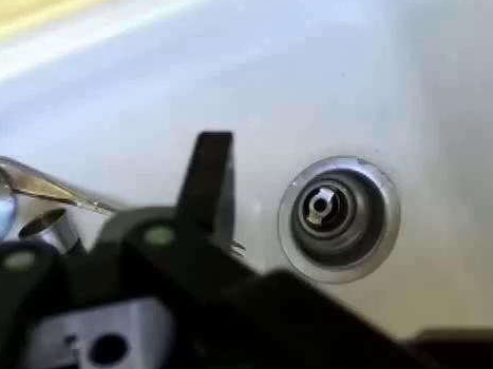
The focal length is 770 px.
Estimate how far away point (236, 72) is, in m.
0.637
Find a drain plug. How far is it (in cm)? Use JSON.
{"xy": [337, 207], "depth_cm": 68.5}
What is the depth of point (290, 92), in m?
0.652
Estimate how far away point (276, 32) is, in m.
0.640
